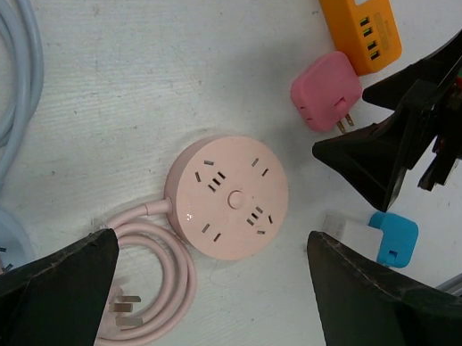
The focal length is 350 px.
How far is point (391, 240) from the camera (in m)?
0.38
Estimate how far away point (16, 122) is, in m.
0.23
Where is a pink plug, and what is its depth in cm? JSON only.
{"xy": [325, 91], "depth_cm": 32.0}
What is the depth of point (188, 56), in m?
0.28
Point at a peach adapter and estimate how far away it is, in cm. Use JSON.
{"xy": [225, 202], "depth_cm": 27.6}
